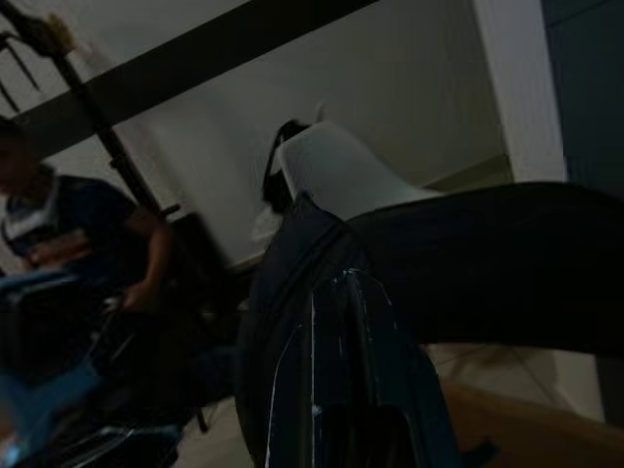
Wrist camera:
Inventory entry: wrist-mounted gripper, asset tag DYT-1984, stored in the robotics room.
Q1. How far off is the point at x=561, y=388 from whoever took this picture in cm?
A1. 87.1

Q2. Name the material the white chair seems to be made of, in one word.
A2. Plastic

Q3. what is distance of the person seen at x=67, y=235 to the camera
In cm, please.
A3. 116.9

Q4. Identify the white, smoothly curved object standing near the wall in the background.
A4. It looks like a white chair.

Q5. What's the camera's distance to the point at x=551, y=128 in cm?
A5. 48.7

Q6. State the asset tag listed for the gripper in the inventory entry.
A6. The gripper's asset tag is DYT-1984.

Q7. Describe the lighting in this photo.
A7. The photo is dim and underexposed, with much of the scene in shadow.

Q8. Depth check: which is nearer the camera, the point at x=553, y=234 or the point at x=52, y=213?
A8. point at x=553, y=234

